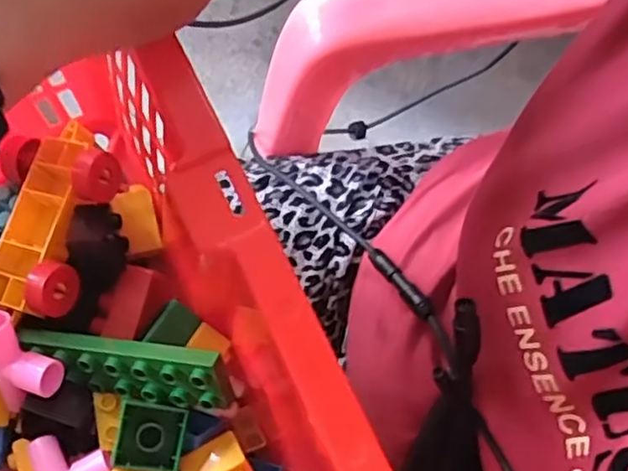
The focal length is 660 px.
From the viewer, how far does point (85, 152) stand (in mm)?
341

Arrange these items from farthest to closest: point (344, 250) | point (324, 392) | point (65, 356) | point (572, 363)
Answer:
point (344, 250)
point (65, 356)
point (572, 363)
point (324, 392)

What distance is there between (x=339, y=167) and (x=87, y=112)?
182mm

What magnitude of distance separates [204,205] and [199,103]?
0.042m

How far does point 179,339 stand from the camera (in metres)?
0.335

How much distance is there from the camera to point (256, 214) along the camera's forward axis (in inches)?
9.93

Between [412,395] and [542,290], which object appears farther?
[412,395]

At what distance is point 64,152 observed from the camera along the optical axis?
35.7cm

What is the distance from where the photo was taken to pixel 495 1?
414 millimetres

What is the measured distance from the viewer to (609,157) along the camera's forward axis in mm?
247

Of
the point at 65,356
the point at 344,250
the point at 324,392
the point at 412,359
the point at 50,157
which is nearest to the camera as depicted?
the point at 324,392

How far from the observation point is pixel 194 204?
24.9 centimetres

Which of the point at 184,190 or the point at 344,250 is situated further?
the point at 344,250

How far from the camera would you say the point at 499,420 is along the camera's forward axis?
30.4 cm

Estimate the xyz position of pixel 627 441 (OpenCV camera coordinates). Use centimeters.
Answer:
(11.7, 7.7, 25.4)

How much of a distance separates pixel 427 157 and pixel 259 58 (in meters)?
0.592

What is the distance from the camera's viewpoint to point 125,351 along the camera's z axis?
0.314 metres

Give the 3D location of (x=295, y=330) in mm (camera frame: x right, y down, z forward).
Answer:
(-7, 35, 239)

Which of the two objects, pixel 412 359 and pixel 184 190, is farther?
pixel 412 359

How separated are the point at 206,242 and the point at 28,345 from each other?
0.475 feet

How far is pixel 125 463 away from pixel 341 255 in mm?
216

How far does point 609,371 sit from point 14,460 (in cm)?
29.0

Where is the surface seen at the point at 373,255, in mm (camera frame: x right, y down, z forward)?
(36, 12, 410)
